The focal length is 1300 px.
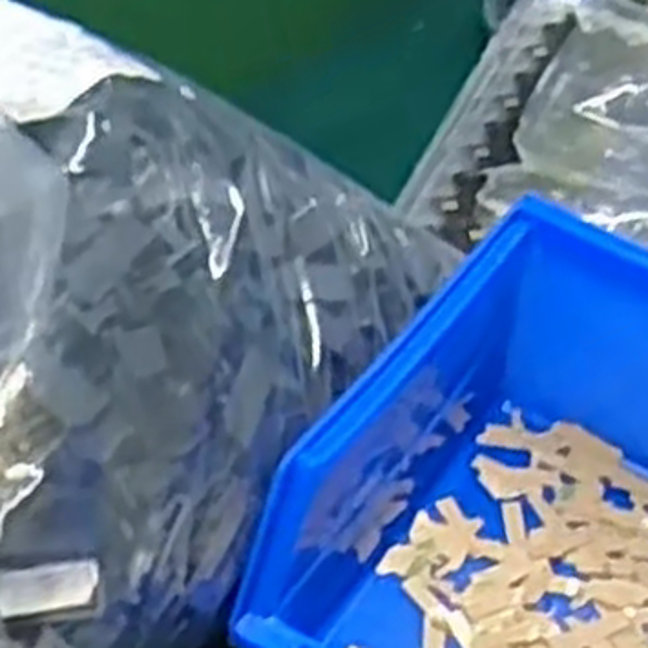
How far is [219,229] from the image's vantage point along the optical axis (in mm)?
288

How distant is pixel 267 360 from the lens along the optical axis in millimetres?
286

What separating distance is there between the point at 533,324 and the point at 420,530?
0.066m

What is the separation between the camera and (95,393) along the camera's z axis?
262mm

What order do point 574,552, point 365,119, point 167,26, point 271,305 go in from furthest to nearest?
point 167,26, point 365,119, point 574,552, point 271,305

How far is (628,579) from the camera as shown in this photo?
34.2 centimetres

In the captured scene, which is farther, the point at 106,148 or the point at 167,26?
the point at 167,26

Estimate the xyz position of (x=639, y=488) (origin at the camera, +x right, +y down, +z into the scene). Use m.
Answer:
(0.090, 0.047, 0.368)

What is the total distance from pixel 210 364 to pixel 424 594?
0.343 ft

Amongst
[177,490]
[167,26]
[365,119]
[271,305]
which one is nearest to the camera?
[177,490]

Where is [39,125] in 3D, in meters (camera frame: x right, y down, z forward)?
(-0.058, -0.040, 0.272)

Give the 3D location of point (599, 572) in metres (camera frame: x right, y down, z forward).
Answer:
(0.074, 0.067, 0.344)

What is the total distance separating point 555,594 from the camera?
13.38 inches

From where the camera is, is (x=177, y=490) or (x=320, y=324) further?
(x=320, y=324)

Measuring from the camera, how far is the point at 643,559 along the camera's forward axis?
13.75 inches

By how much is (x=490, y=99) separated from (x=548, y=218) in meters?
0.146

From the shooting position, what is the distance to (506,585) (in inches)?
13.36

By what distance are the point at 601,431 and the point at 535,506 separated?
0.104ft

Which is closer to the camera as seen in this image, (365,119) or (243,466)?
(243,466)

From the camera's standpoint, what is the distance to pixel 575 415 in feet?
1.242

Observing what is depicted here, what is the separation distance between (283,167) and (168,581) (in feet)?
0.379

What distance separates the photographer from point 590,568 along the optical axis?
0.346m
